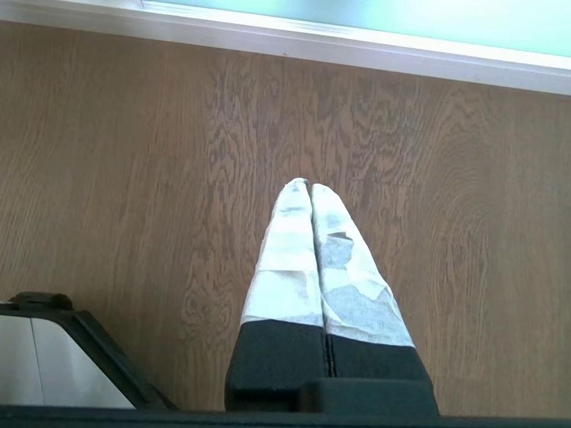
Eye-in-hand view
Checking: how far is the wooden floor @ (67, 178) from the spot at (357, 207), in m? About 0.527m
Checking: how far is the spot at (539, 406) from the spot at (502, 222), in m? About 0.332m
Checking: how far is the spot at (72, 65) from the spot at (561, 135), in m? About 0.953m
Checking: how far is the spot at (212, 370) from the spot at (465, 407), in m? About 0.445m
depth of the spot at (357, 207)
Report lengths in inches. About 27.6in
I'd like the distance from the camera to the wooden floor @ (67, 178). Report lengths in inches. About 26.3in
